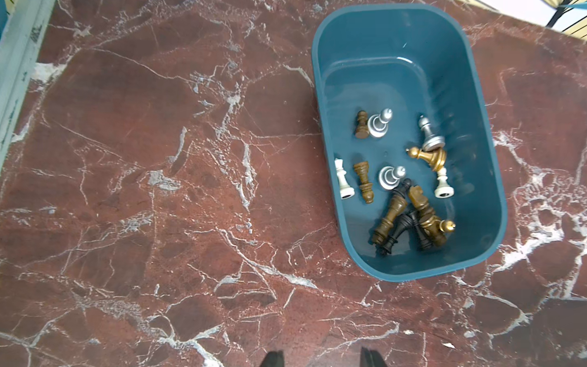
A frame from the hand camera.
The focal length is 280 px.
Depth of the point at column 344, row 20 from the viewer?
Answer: approximately 0.278m
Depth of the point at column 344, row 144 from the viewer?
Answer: approximately 0.313m
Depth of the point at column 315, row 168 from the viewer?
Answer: approximately 0.310m
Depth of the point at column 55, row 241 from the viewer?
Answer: approximately 0.280m
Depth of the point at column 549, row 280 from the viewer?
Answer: approximately 0.301m
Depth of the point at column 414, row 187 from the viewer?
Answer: approximately 0.300m
